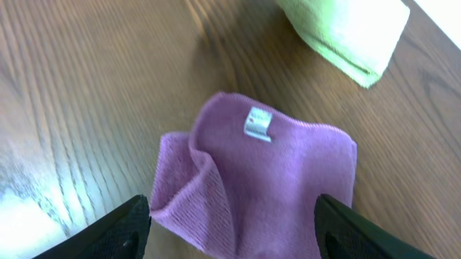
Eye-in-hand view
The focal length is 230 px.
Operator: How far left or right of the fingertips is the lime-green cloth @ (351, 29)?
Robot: right: 0.137 metres
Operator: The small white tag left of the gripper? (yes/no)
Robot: no
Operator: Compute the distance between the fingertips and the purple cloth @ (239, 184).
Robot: 0.091 metres
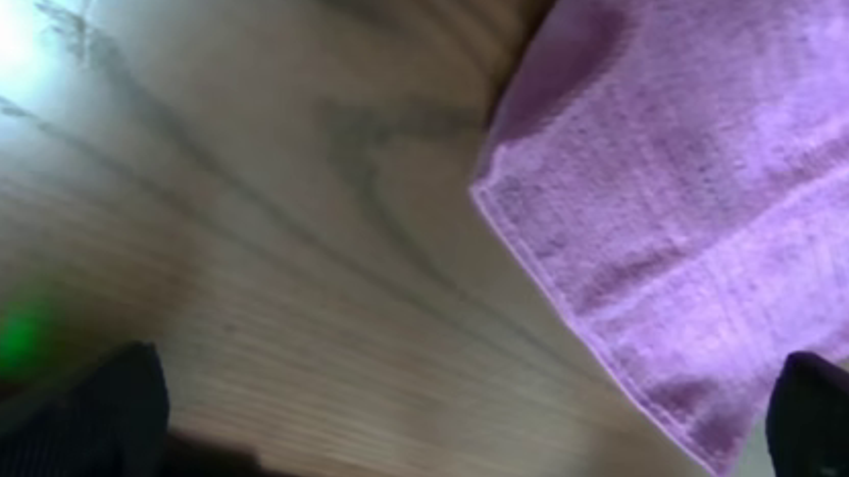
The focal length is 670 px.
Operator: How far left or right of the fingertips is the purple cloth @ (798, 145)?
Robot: right: 0.124 metres
